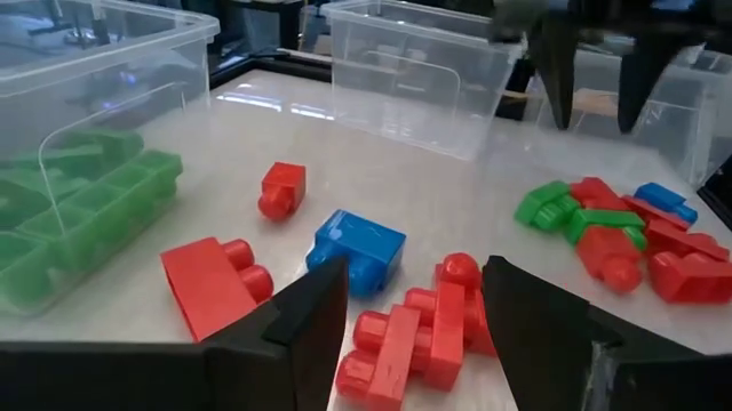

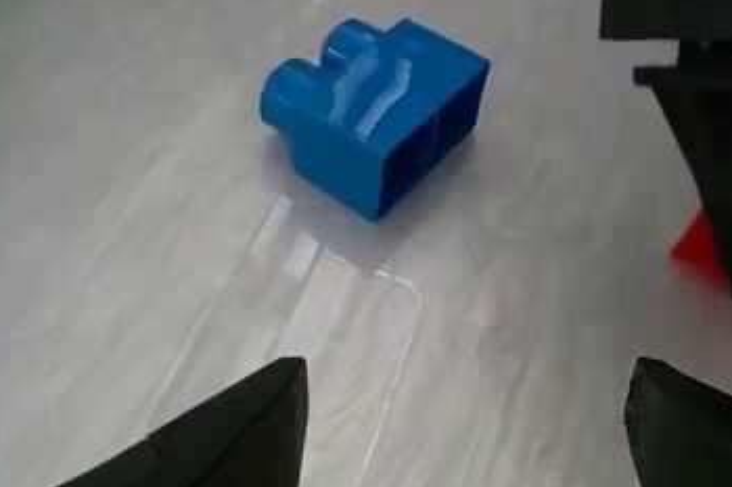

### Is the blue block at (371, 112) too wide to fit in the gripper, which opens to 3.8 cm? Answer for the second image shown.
yes

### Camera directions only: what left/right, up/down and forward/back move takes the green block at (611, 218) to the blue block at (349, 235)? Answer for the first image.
left: 24.4 cm, then down: 1.2 cm, then back: 5.1 cm

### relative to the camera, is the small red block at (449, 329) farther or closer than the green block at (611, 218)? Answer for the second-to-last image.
closer

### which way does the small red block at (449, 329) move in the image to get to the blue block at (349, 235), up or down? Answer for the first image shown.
up

